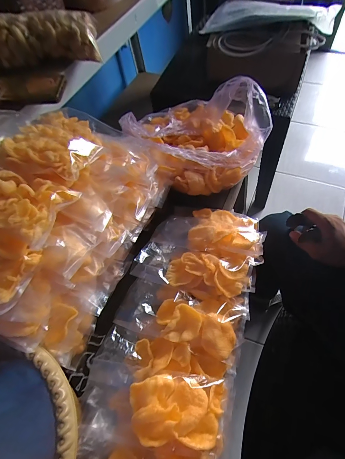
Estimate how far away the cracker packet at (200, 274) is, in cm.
43.6
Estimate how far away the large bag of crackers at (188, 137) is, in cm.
53.4
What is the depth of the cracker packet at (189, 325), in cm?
40.0
